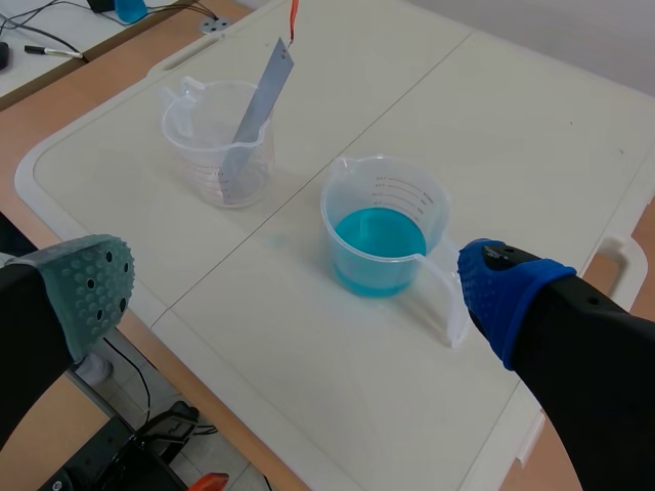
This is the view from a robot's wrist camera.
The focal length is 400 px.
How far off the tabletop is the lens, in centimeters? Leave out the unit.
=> 31.4
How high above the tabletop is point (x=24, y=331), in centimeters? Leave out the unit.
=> 23.9
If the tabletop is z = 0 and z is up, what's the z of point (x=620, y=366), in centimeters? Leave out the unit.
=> 24.7
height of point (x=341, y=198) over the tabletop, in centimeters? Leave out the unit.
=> 6.0
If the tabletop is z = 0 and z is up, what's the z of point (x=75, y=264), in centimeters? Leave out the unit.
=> 23.7
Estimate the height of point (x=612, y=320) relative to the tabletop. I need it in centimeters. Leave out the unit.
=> 25.0
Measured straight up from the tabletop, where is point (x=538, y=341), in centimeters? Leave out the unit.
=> 23.0
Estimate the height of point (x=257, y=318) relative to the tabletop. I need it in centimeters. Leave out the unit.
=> 0.0
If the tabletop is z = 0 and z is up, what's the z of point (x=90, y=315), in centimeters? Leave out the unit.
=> 22.6
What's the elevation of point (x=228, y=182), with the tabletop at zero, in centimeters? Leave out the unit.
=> 4.5
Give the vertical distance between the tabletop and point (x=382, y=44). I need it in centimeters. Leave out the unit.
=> 0.0
